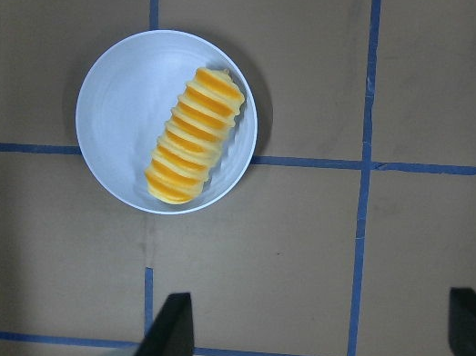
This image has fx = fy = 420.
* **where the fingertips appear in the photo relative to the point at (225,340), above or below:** above
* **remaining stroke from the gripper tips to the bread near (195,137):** 0.285 m
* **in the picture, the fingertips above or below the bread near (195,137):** below
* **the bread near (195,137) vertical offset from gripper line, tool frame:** 0.037 m up
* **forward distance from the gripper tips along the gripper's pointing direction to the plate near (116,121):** 0.329 m
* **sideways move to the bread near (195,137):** 0.108 m to the left
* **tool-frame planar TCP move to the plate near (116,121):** 0.206 m to the left / 0.052 m up
